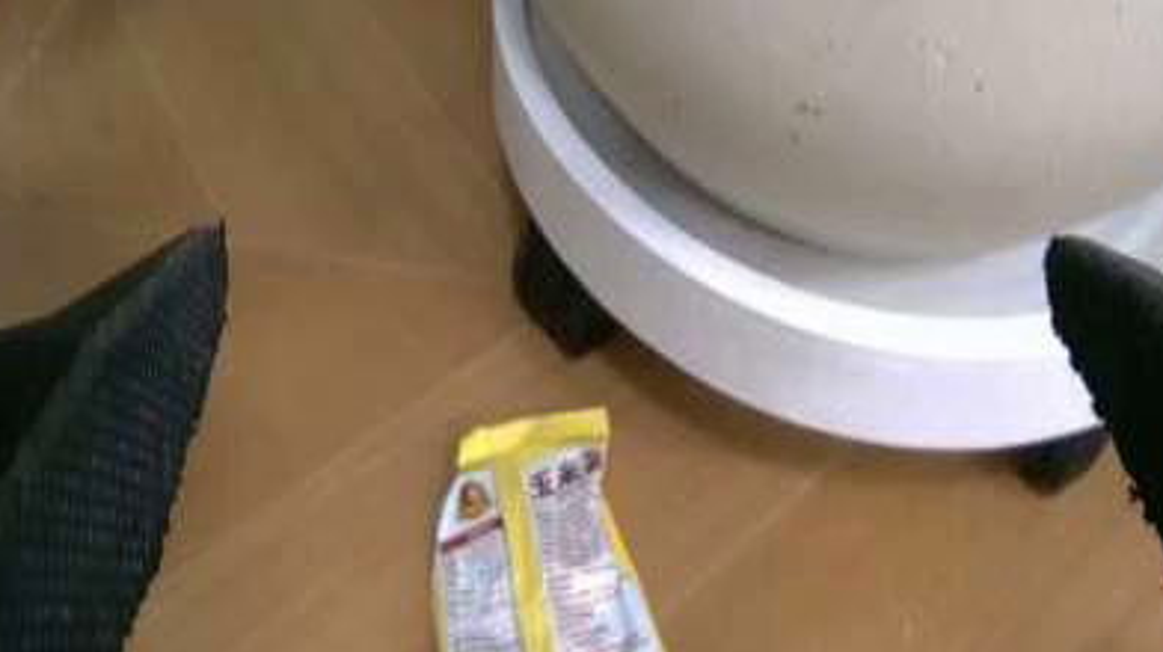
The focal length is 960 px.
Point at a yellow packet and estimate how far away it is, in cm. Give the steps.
Position in the image: (553, 650)
Edges: (434, 601), (633, 568)
Size in pixels = sqrt((633 - 434)^2 + (601 - 568)^2) = 202 px
Physical size ≈ 10.1 cm
Distance = focal length * physical size / size in pixels = 960 * 10.1 / 202 = 48.0 cm
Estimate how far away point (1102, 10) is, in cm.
32.4
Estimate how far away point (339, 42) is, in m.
0.75
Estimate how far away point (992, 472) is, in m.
0.52
